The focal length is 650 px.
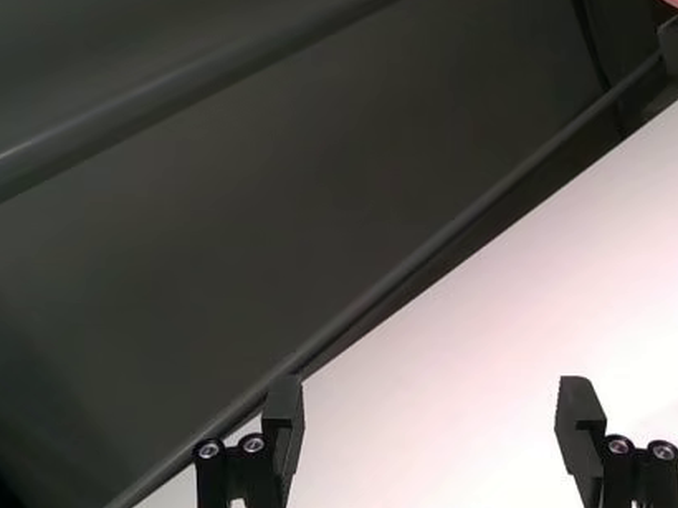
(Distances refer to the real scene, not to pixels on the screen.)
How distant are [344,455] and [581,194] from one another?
32.0 cm

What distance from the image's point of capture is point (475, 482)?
0.330m

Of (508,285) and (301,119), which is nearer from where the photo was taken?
(508,285)

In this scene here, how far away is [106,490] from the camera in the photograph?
0.889 m

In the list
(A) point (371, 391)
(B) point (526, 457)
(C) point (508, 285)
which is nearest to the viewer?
(B) point (526, 457)

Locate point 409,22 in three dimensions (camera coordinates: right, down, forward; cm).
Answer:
(12.4, -40.6, 111.0)

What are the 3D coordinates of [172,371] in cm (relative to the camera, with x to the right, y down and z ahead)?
(-22.6, 16.0, 92.1)

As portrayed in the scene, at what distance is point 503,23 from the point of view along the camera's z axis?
123.0 centimetres

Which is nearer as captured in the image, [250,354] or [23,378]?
[23,378]

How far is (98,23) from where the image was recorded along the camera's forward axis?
33.73 inches

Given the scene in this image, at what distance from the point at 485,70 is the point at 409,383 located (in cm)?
92.9

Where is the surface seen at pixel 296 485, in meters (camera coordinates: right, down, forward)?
(-0.024, 0.137, 0.395)

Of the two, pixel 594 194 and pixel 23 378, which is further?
pixel 23 378

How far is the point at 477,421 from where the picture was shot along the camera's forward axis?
0.369 meters

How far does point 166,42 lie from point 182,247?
0.937ft

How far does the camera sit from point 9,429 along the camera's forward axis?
32.64 inches

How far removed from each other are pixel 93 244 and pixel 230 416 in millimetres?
291

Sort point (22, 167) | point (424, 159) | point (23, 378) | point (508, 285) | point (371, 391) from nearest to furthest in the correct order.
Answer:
point (371, 391), point (508, 285), point (22, 167), point (23, 378), point (424, 159)

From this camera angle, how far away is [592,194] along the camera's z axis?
551 mm

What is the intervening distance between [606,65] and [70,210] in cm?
115.9

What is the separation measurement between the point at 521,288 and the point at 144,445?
2.077 feet

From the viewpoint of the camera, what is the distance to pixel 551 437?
0.332 m

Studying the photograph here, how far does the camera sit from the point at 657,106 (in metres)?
1.196
